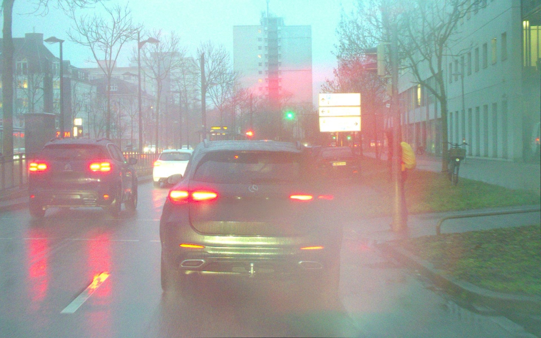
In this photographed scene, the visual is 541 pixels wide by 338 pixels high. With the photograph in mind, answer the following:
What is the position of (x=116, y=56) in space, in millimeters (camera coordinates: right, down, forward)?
(-6340, -4537, 40326)

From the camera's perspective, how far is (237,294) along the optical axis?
891 cm

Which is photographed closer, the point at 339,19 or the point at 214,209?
the point at 214,209

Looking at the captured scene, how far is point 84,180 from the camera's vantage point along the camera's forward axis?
19111mm

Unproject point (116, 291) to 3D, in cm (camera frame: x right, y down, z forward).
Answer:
(-143, 117, 905)

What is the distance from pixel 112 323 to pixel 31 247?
1100cm

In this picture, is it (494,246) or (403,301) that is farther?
(494,246)

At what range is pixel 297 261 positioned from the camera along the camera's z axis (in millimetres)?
8988

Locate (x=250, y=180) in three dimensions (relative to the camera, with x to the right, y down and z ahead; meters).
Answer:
(-0.17, 0.14, 8.99)

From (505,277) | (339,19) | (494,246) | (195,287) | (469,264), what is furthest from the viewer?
(339,19)

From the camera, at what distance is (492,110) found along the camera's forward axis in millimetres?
55637

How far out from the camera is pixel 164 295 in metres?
8.94

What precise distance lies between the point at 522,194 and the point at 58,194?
10.0 metres

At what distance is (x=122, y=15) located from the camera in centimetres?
4032

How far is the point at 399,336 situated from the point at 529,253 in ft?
13.3

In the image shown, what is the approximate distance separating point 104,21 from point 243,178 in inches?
1282

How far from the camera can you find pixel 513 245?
12721mm

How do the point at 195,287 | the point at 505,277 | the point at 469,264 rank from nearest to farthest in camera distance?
the point at 195,287 < the point at 505,277 < the point at 469,264

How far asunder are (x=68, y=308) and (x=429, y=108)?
55.5 m

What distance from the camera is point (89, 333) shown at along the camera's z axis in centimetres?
812

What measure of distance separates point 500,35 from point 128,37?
74.1ft

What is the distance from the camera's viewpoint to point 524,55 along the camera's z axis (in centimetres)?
4750

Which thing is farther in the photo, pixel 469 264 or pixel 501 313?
pixel 469 264
